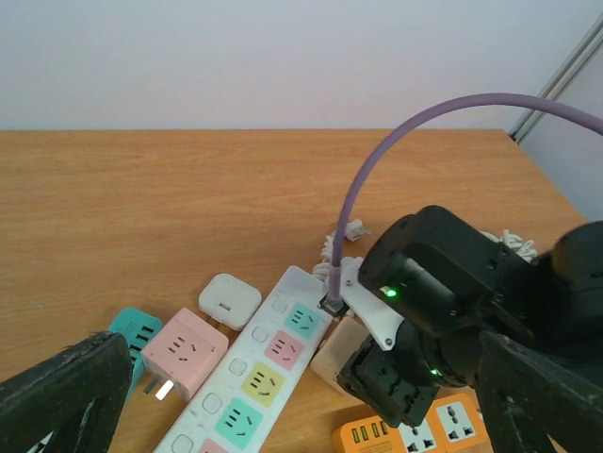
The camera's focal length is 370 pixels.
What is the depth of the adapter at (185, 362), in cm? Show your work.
Real size ~ 6.2 cm
Endpoints: (153, 338), (205, 377)
Size in pixels = sqrt((205 - 153)**2 + (377 - 338)**2) = 65 px
Distance from the camera = focal length * real size / size in pixels = 370 * 6.2 / 65 = 35.3 cm
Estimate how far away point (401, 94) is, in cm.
70.4
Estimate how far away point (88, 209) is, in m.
0.49
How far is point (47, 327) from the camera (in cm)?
38.9
